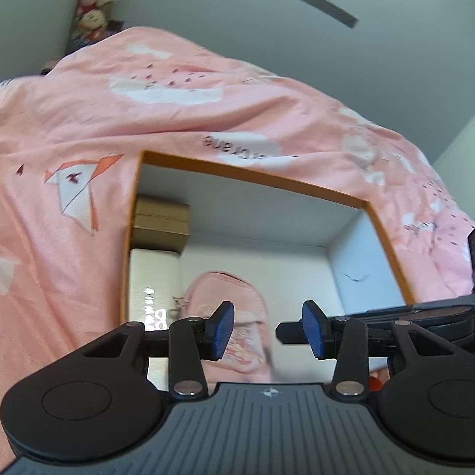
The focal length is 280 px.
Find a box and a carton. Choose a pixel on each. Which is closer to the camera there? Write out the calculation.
Box: at (253, 176), depth ≈ 28.9 cm
Carton: at (162, 224), depth ≈ 25.9 cm
Compare the depths: 25.9 < 28.9
Answer: carton
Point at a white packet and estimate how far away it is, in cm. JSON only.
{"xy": [155, 275], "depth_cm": 25.3}
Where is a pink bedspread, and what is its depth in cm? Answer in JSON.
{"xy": [84, 117], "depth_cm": 29.7}
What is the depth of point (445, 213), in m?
0.674
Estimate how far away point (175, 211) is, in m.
0.275
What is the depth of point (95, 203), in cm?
27.0
